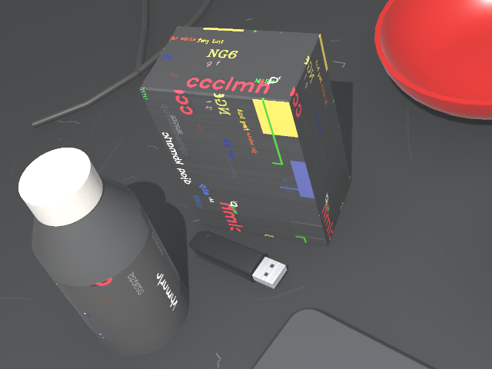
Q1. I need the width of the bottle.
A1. Around 0.047 meters.

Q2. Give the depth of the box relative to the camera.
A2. Around 0.324 meters.

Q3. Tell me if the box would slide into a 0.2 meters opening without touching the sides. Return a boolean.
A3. True

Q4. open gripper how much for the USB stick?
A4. Around 0.015 meters.

